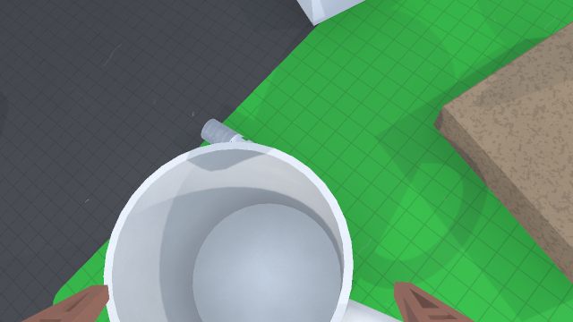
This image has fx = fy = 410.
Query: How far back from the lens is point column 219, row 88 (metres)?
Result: 0.276 m.
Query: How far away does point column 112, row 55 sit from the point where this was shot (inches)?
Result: 11.6 in.
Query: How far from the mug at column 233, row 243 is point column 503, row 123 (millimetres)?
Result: 160 mm.
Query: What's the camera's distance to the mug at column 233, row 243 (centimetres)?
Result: 23.6 cm.
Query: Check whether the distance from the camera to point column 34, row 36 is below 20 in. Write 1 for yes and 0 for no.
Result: 1
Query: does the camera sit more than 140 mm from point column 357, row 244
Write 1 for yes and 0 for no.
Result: 1
